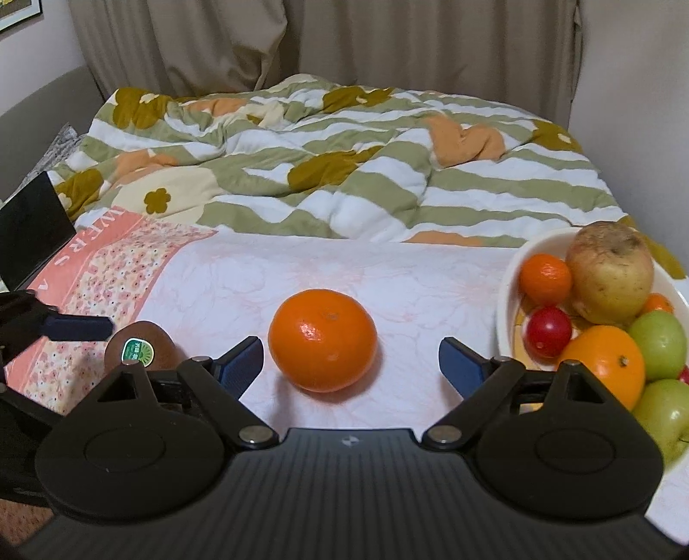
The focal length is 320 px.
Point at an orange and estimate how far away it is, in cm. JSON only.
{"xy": [321, 335], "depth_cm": 15.5}
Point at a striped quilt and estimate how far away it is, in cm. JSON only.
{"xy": [312, 156], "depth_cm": 69.8}
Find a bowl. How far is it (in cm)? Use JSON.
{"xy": [506, 318], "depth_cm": 16.1}
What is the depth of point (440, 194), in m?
0.61
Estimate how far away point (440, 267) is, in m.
0.24
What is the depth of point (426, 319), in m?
0.20
